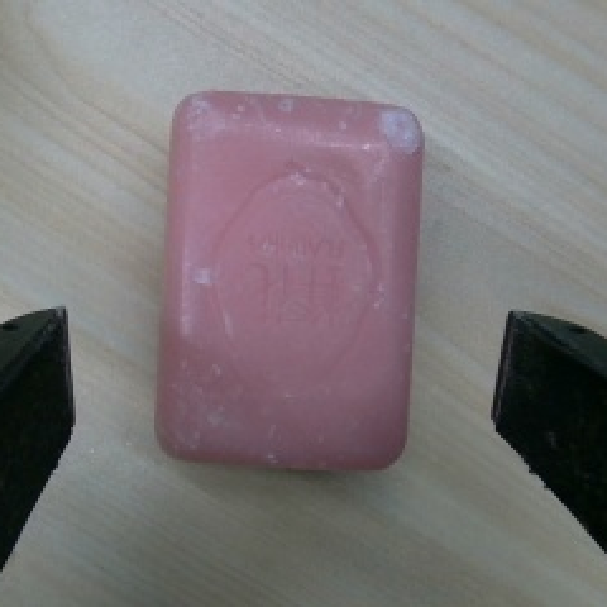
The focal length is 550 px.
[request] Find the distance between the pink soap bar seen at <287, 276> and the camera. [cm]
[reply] 11.4 cm
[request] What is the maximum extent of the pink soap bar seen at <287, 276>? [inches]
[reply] 3.0 in
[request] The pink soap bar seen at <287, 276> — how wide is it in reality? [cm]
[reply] 5.2 cm
